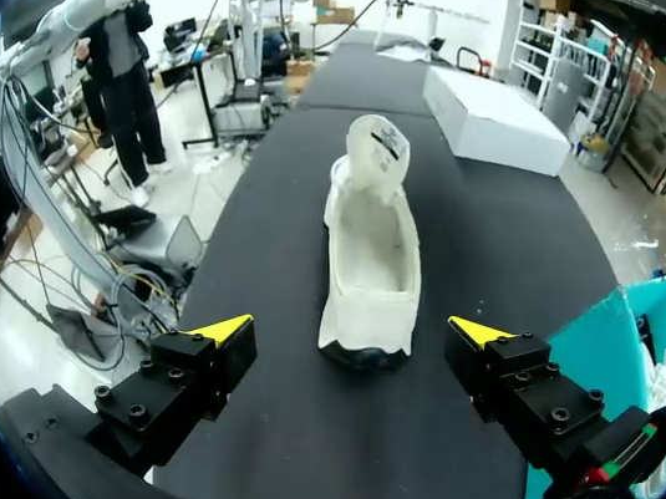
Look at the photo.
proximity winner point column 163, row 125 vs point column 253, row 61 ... point column 253, row 61
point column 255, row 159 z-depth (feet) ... 1.5
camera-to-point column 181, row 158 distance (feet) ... 6.0
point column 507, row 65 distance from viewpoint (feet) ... 10.5
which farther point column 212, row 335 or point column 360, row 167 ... point column 360, row 167
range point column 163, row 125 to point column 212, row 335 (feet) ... 10.7
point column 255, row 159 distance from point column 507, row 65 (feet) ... 17.8
